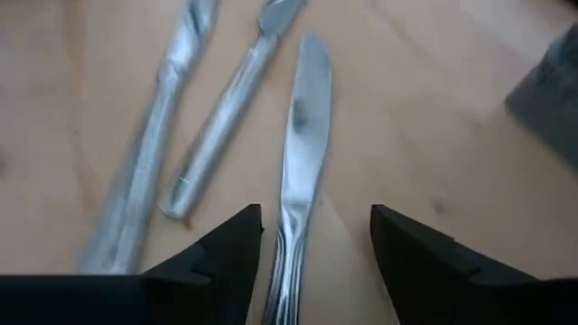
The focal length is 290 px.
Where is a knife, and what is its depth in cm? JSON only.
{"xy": [310, 109], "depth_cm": 14.1}
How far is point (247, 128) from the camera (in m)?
0.138
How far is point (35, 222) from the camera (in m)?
0.118
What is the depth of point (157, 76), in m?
0.156
